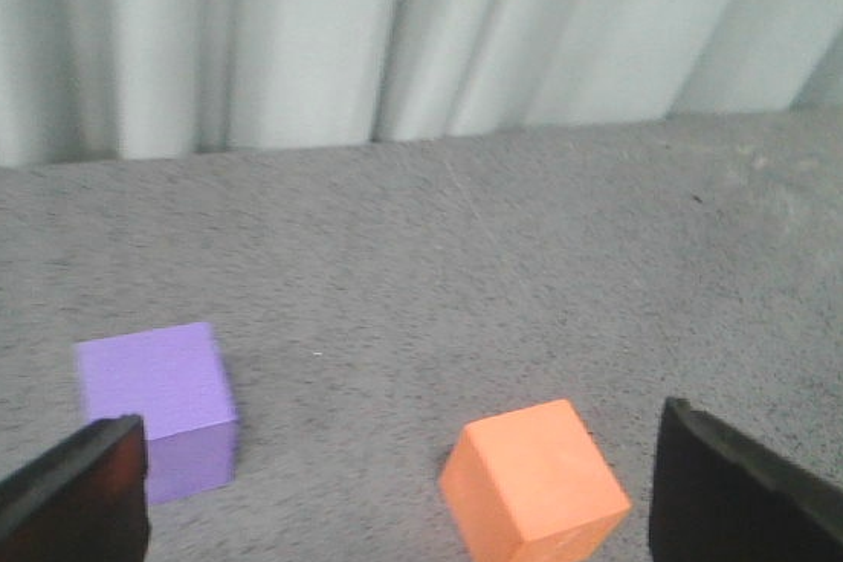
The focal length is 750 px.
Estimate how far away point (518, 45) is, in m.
0.595
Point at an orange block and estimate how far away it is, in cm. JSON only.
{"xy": [535, 497], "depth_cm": 34.1}
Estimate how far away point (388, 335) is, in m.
0.471
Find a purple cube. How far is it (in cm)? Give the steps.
Location: (164, 376)
Endpoints: (146, 332), (174, 498)
Apparent size = sqrt((174 - 146)^2 + (498 - 332)^2) = 168 px
True size ≈ 8.2 cm
Depth = focal length * true size / apparent size = 750 * 8.2 / 168 = 36.6 cm
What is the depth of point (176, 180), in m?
0.532
